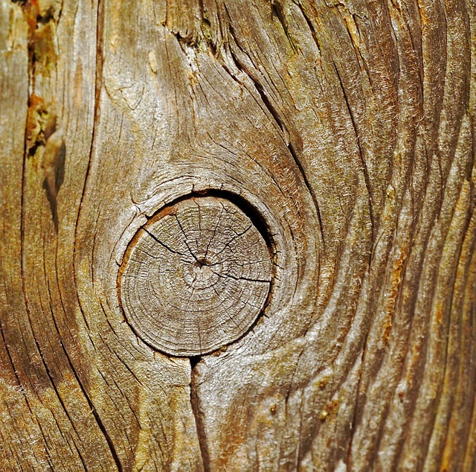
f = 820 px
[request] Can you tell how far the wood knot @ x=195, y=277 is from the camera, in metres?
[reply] The estimated depth of the wood knot @ x=195, y=277 from the camera is 0.148 metres.
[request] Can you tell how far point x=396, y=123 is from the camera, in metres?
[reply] The estimated depth of point x=396, y=123 from the camera is 0.151 metres.
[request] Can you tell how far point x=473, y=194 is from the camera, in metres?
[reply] The estimated depth of point x=473, y=194 from the camera is 0.151 metres.
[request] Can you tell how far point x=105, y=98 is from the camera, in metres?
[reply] The estimated depth of point x=105, y=98 from the camera is 0.141 metres.
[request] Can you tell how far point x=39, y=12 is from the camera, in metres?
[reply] The estimated depth of point x=39, y=12 from the camera is 0.134 metres.
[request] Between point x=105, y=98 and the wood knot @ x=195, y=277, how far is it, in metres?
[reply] distance from the wood knot @ x=195, y=277 to point x=105, y=98 is roughly 0.035 metres
